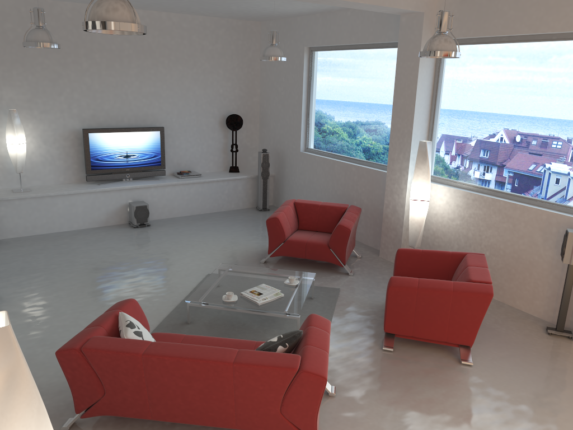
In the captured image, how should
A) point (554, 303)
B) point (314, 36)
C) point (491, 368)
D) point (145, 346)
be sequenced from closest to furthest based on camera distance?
point (145, 346), point (491, 368), point (554, 303), point (314, 36)

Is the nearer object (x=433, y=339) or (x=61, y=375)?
(x=61, y=375)

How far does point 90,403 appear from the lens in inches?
135

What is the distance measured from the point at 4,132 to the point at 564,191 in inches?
305

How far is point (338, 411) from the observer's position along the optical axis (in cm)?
384

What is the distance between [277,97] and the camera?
30.9 ft

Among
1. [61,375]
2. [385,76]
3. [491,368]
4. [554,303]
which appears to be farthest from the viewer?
[385,76]

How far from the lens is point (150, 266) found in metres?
6.60

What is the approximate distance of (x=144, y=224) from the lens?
830cm

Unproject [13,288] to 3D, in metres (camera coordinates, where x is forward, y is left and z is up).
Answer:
(5.80, 3.20, -0.85)

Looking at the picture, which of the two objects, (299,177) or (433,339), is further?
(299,177)

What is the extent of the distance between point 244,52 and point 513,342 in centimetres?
705

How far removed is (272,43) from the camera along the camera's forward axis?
7.00m

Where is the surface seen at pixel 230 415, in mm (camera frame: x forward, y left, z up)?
(3308, 371, -1334)

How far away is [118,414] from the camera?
344cm

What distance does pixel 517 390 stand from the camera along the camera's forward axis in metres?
4.17

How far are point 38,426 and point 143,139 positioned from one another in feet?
24.9

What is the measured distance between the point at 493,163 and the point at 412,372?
284cm

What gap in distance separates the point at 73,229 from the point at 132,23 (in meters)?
5.75

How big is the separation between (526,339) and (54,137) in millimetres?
7349

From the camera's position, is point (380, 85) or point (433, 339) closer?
point (433, 339)

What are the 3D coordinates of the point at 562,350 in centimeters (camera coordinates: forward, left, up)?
(484, -269, -132)

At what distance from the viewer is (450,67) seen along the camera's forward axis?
623 centimetres
